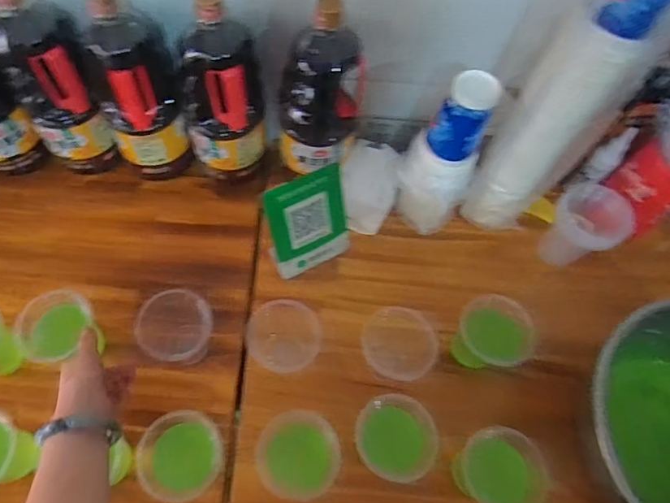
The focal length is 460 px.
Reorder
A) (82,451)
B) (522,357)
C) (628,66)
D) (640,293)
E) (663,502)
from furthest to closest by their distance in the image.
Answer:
(640,293) > (663,502) > (522,357) > (628,66) > (82,451)

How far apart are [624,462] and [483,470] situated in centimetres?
28.2

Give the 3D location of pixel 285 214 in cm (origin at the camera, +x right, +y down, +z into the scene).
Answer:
(-6.7, -4.9, 59.7)

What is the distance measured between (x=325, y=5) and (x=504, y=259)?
1.605 ft

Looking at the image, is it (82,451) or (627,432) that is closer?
(82,451)

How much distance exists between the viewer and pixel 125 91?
552mm

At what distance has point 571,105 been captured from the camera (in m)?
0.52

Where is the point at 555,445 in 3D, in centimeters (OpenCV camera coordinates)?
(27.0, 24.2, 60.5)

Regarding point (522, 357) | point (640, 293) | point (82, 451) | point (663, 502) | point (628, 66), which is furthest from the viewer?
point (640, 293)

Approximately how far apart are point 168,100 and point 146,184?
0.18 meters

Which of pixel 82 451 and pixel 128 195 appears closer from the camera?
pixel 82 451

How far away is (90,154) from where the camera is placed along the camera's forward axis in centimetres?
66.4

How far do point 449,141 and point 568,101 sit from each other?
128 millimetres

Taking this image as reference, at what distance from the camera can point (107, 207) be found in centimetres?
70.4

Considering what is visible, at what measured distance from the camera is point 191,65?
552 mm

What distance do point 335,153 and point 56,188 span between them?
0.44 meters

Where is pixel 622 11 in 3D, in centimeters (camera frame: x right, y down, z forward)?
(24.8, -20.9, 43.0)

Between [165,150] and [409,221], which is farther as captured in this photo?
[409,221]

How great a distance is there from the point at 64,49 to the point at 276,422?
0.52 m

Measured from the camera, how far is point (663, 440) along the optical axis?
0.62m

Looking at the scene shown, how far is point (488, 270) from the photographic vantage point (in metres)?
0.79

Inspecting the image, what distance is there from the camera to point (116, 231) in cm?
70.4

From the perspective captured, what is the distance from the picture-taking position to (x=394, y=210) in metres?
0.73
